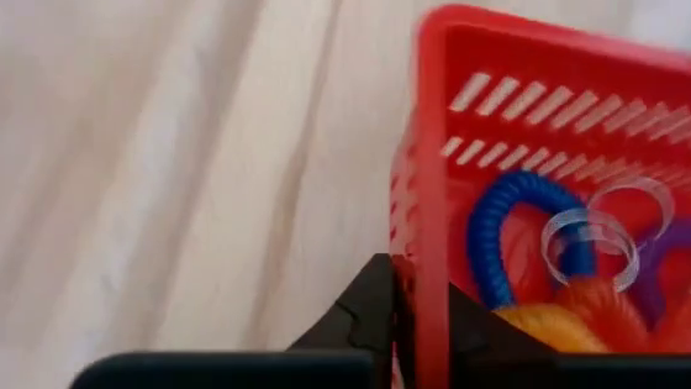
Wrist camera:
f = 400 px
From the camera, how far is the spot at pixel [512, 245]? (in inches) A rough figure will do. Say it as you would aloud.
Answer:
five inches
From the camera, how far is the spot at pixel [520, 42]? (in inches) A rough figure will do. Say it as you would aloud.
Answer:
three inches
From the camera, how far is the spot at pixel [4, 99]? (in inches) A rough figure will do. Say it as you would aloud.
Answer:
eight inches
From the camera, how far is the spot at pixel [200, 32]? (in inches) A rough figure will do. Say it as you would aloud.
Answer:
nine inches
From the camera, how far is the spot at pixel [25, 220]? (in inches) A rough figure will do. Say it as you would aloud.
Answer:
seven inches
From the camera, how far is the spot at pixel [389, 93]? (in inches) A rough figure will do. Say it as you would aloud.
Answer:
nine inches
